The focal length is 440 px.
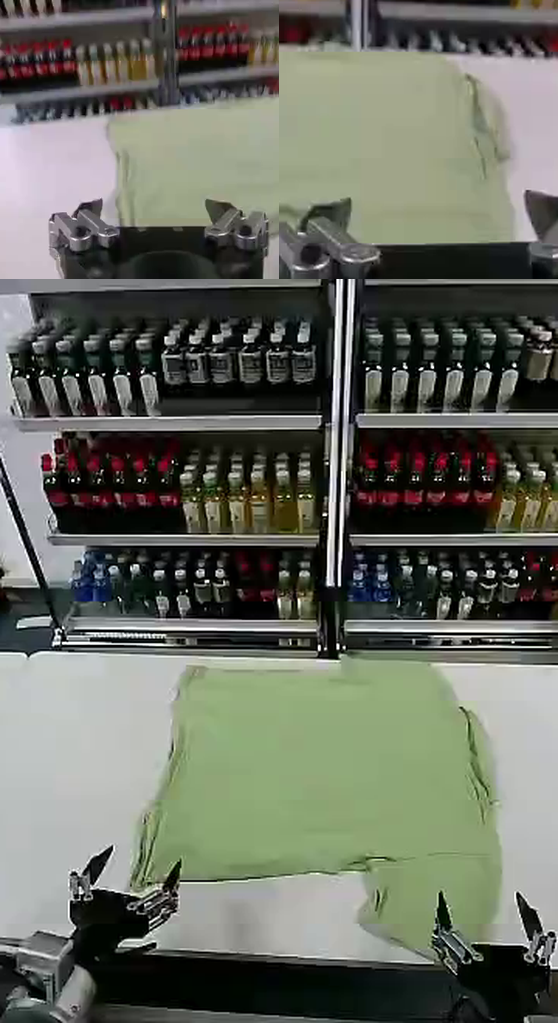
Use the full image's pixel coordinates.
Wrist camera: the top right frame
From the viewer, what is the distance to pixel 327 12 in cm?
140.3

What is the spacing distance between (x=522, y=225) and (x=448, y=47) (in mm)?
1201

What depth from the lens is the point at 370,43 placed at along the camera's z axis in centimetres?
139.3

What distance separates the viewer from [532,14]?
141.2cm

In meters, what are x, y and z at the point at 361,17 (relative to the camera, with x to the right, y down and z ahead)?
(-0.172, -0.371, 1.329)

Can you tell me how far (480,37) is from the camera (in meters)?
1.640

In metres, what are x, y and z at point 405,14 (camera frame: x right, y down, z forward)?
(-0.040, -0.405, 1.401)

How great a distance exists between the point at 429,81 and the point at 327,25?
1.107 meters

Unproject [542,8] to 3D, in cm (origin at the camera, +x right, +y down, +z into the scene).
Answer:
(41.5, -43.6, 143.2)

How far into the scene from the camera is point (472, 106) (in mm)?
556

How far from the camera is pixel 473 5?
1.410 metres

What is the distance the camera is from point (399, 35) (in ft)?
5.306

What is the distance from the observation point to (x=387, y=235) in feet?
1.130

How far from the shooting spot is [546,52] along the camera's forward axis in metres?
1.518
